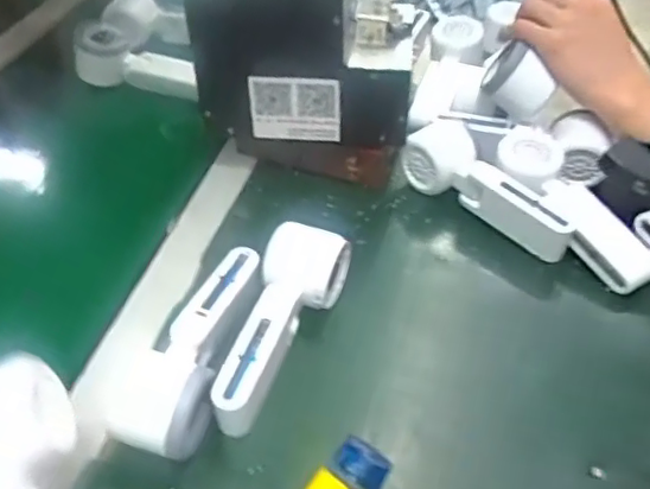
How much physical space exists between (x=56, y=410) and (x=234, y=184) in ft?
1.01

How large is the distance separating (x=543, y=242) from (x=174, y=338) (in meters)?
0.30

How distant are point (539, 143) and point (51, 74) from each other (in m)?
0.84

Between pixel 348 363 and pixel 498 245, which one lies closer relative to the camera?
pixel 348 363

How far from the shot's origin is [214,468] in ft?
1.41

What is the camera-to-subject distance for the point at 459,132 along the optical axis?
0.61m

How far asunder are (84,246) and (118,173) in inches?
7.83

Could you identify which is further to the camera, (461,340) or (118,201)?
(118,201)

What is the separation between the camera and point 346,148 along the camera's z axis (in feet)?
1.99

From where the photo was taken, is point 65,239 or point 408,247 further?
point 65,239

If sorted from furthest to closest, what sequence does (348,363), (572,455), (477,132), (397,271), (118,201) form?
(118,201), (477,132), (397,271), (348,363), (572,455)

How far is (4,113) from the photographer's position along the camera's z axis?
111.7 cm

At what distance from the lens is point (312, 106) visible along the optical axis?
578mm

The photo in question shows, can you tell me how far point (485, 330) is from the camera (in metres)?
0.52

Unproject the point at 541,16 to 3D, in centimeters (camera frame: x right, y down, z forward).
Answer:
(18.7, -19.8, 59.4)

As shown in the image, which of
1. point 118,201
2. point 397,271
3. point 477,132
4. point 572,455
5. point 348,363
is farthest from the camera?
point 118,201

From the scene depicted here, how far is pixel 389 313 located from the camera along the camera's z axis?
0.52 meters

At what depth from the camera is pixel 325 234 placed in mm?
517

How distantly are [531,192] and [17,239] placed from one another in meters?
1.10

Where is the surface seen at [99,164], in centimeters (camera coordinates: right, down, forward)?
(-41.8, -14.8, 127.0)

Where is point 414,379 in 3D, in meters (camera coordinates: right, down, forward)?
(0.063, 0.095, 0.483)

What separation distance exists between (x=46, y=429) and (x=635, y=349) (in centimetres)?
40.2

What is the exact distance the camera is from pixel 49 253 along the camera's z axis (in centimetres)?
137.9
